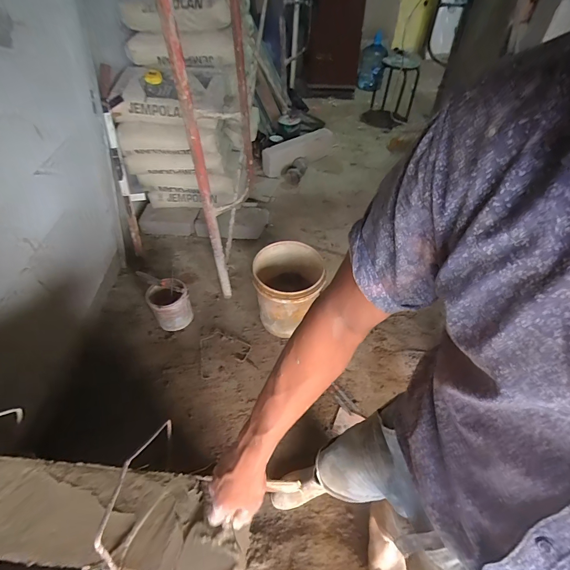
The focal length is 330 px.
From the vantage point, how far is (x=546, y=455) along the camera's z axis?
25.2 cm

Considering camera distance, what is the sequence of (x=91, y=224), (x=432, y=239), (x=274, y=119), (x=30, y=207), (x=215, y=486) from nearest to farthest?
(x=432, y=239) < (x=215, y=486) < (x=30, y=207) < (x=91, y=224) < (x=274, y=119)

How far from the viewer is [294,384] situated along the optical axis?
43.0 centimetres

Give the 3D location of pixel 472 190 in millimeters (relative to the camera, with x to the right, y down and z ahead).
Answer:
(117, -59, 207)

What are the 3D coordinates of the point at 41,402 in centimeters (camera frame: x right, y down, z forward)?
(-88.3, 42.5, 119.7)

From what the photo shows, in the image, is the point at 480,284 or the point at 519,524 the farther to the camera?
the point at 519,524

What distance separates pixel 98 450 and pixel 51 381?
0.320 meters

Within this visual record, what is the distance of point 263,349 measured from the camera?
1.528m

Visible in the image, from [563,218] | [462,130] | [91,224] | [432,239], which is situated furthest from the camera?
[91,224]

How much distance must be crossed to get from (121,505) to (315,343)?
0.460 metres

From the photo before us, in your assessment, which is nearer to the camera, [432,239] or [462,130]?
[462,130]

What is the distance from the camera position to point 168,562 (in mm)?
510

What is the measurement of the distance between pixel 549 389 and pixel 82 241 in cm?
183.2

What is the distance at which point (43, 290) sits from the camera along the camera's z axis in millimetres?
1282

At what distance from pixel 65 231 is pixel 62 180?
23.6cm

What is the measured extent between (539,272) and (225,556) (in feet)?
1.909

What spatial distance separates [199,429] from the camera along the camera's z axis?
1287mm

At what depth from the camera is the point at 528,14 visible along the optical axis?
5.312ft

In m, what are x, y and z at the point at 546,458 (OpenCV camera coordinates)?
(0.199, 0.132, 0.252)

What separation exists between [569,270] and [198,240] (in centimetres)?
200.6

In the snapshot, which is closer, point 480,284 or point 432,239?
point 480,284

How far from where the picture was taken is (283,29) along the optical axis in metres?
2.074

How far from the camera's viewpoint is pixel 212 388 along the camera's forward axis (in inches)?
56.06
